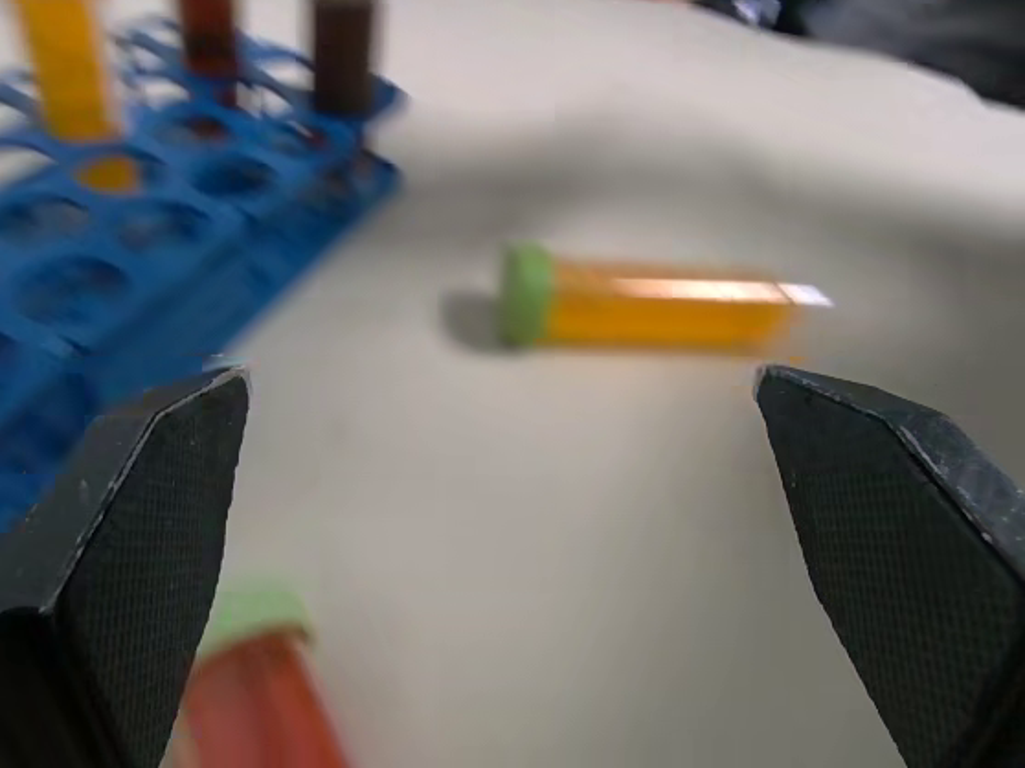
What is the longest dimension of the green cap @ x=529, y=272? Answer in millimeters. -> roughly 34 millimeters
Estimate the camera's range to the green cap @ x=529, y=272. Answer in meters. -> roughly 0.239 meters
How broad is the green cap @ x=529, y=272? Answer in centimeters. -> roughly 1.7 centimeters
